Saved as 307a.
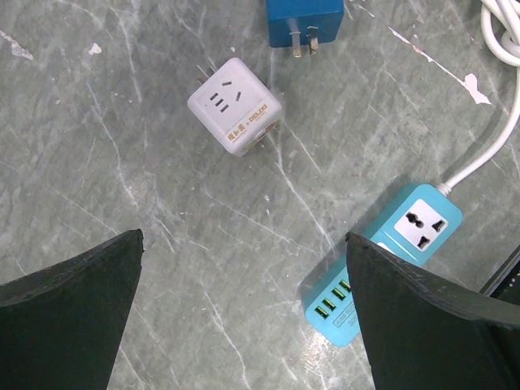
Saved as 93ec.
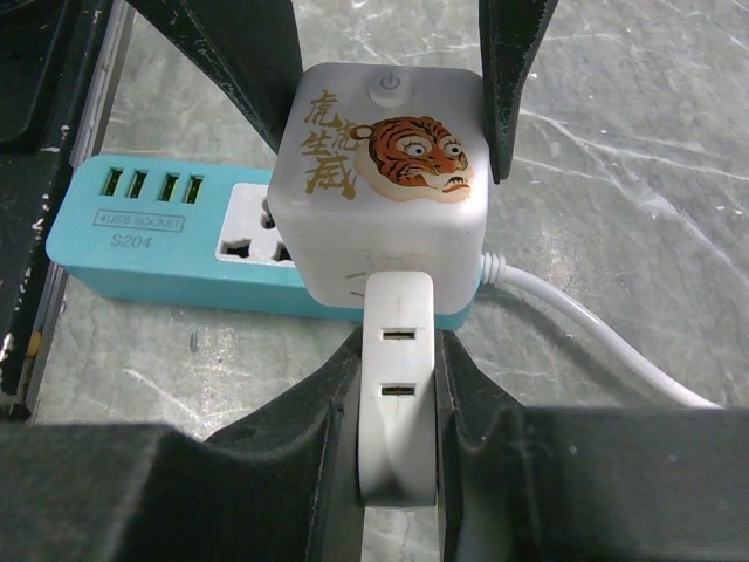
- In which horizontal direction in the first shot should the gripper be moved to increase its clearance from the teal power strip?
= left
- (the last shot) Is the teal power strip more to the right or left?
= left
